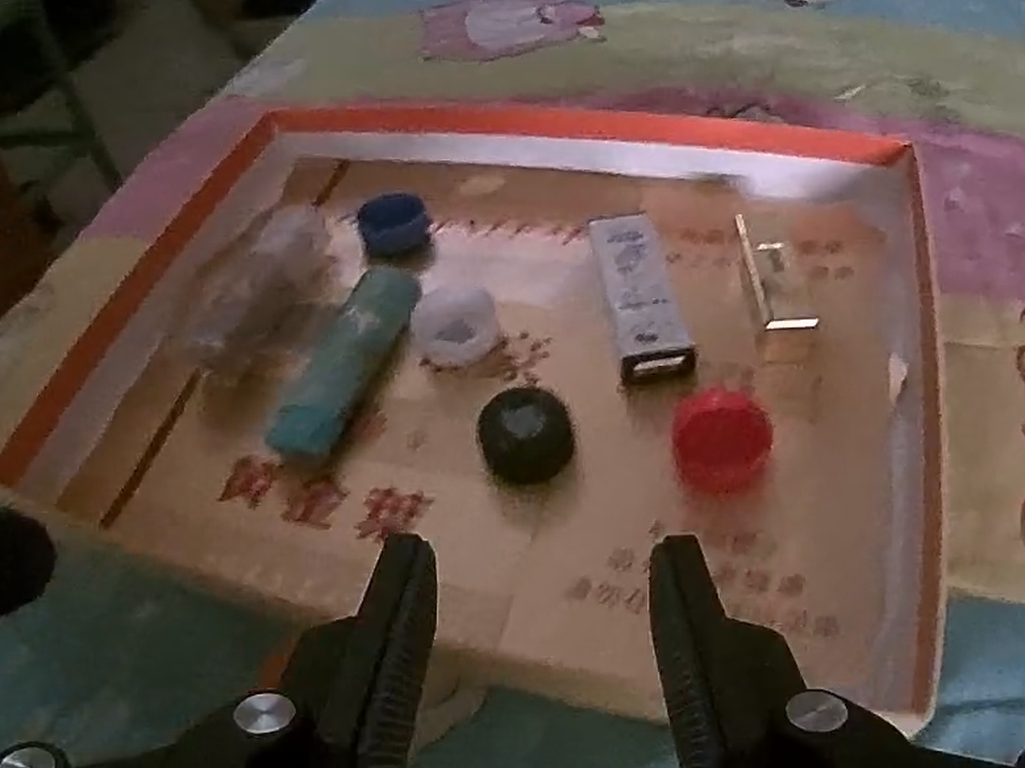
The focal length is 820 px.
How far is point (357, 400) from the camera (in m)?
0.270
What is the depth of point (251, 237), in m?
0.354
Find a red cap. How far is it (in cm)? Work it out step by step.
Pixel: (720, 429)
Opposite edges: (723, 388), (723, 492)
Apparent size = 492 − 388 = 104 px
Actual size ≈ 3.2 cm
Distance = focal length × actual size / apparent size = 820 × 3.2 / 104 = 25.2 cm
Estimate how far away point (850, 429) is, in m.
0.243
